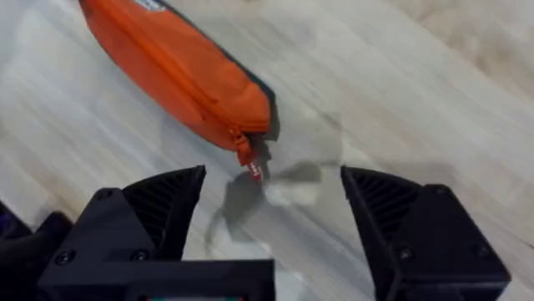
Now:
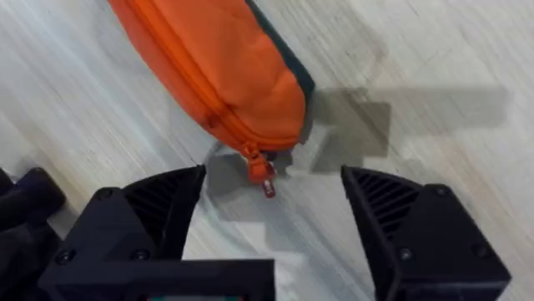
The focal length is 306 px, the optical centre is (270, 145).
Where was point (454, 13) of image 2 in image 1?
[357, 27]
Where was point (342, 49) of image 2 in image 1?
[289, 65]
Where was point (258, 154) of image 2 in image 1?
[240, 134]
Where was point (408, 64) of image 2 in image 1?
[337, 65]
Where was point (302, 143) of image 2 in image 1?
[275, 140]
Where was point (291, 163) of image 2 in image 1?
[271, 158]
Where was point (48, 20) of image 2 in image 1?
[64, 88]
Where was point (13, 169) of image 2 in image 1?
[33, 219]
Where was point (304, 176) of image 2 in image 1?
[282, 165]
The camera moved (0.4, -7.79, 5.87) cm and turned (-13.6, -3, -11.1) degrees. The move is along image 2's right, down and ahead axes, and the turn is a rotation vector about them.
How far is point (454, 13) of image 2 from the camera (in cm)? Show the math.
Same point in image 1: (357, 27)
Lens distortion: small
Without the rotation = (357, 27) rotated by (13.6, 3, 11.1) degrees = (419, -45)
Parallax in y = -45 − 13 = -58 px
Pixels from centre = -45 − 145 = -190 px
Depth = (focal length × move down − pixels from centre × move ahead) / parallax = (306 × (-7.79) − (-190) × 5.87) / (-58) = (-2383.74 − (-1115.3)) / (-58) = -1268.44 / (-58) = 21.9 cm
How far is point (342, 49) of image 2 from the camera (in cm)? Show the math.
Same point in image 1: (289, 65)
Lens distortion: small
Without the rotation = (289, 65) rotated by (13.6, 3, 11.1) degrees = (332, -12)
Parallax in y = -12 − 49 = -61 px
Pixels from centre = -12 − 145 = -157 px
Depth = (focal length × move down − pixels from centre × move ahead) / parallax = (306 × (-7.79) − (-157) × 5.87) / (-61) = (-2383.74 − (-921.59)) / (-61) = -1462.15 / (-61) = 24.0 cm
